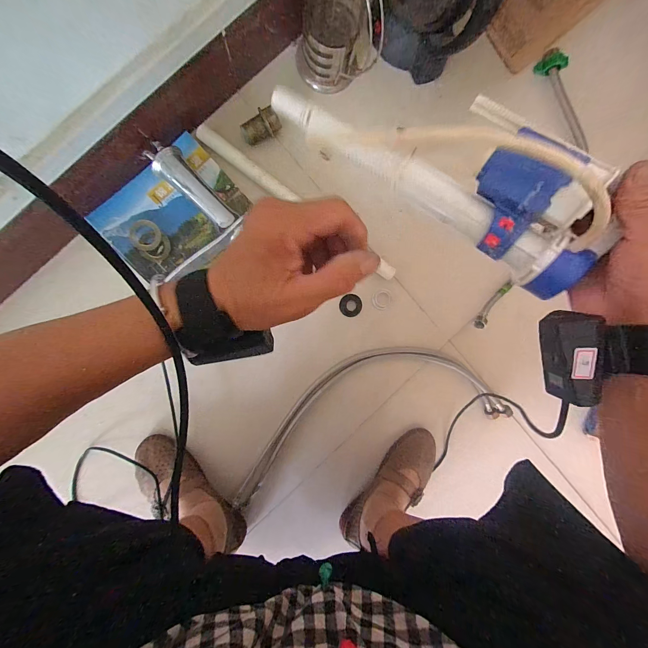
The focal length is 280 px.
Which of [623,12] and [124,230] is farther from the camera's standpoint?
[623,12]

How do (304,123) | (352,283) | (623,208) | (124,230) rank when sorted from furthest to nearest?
(124,230)
(304,123)
(623,208)
(352,283)

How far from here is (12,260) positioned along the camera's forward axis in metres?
0.41

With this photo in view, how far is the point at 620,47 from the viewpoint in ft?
1.89

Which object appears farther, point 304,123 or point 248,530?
point 248,530

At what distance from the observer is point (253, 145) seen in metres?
0.47

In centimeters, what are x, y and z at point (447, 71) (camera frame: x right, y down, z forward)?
(21.5, -44.0, 48.4)

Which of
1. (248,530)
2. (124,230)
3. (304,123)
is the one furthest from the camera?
(248,530)

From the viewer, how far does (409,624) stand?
0.674 feet

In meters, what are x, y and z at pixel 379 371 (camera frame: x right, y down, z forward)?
(0.108, 0.093, 0.545)

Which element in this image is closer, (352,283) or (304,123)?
(352,283)

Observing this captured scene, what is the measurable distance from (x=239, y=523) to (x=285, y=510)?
86 millimetres

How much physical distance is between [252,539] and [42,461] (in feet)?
1.20

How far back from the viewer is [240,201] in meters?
0.48

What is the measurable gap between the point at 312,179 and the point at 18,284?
515 mm

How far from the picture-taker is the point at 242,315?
183 mm

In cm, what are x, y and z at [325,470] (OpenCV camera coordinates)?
(0.3, 28.8, 54.6)

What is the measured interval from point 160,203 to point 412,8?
492 mm

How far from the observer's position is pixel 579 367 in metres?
0.20

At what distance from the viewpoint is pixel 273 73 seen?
0.48m

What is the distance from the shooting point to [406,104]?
51.2 cm

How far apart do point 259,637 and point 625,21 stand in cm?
110.6

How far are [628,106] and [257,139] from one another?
0.80m
